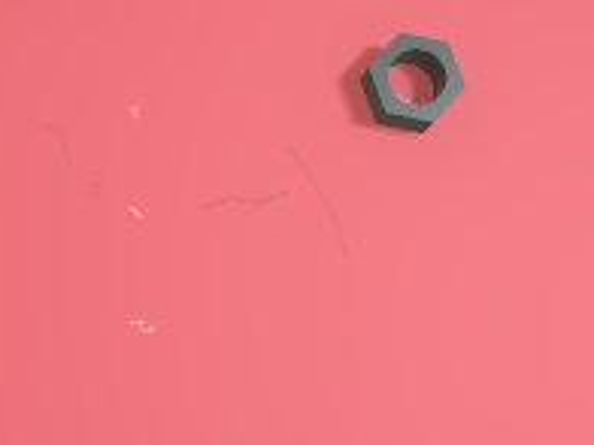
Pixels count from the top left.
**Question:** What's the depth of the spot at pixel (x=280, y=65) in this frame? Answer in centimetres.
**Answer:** 15.1

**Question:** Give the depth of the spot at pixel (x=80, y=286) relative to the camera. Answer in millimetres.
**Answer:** 140

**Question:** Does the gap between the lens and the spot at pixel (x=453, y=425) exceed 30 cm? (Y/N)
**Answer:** N.

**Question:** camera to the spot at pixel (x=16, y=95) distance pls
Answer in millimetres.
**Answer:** 143

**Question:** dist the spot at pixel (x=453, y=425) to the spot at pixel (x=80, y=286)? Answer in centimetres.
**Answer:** 5.9

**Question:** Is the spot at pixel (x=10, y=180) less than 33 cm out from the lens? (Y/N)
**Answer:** Y.

